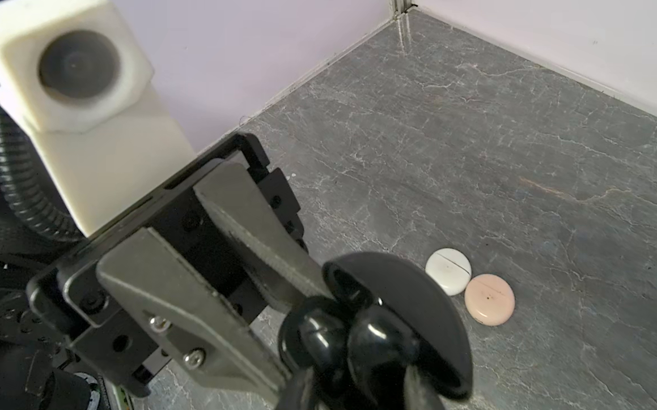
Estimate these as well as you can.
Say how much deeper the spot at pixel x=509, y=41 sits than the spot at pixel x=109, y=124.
0.501m, approximately.
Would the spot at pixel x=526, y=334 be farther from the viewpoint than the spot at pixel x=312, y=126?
Nope
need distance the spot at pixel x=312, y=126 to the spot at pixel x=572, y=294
My estimate is 0.425m.
